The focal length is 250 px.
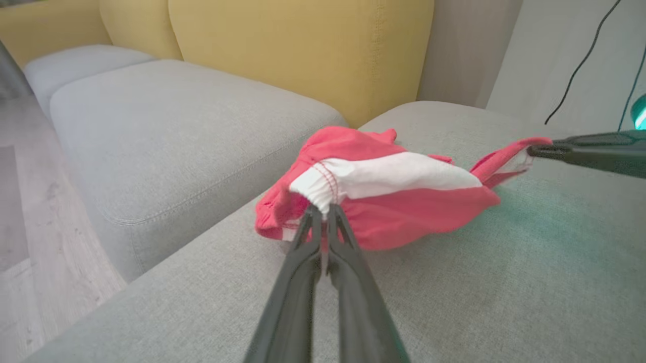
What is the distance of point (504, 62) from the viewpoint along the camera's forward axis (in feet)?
2.803

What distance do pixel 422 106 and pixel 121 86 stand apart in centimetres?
95.6

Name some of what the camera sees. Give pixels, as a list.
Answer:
- bunched garment (383, 201)

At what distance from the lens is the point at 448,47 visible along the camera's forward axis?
0.739 meters

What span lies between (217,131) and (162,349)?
1.396 feet

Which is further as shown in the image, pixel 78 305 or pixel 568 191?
pixel 78 305

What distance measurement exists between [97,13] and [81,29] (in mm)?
171

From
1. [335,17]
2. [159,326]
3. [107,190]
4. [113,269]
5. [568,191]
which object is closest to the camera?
[159,326]

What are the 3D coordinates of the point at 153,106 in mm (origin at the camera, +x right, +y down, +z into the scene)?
(-452, -231, 644)

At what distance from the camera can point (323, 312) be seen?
0.650 feet

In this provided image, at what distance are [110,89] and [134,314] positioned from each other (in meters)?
0.911

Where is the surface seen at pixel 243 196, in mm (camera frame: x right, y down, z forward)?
(-149, 7, 460)

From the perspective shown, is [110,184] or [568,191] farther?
[110,184]

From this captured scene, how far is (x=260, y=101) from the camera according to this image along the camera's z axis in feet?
2.140

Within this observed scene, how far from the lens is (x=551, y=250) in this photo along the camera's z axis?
247mm

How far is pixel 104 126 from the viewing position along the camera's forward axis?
57.7 cm

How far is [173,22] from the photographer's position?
1.113 meters

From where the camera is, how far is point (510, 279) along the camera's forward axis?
0.732 feet
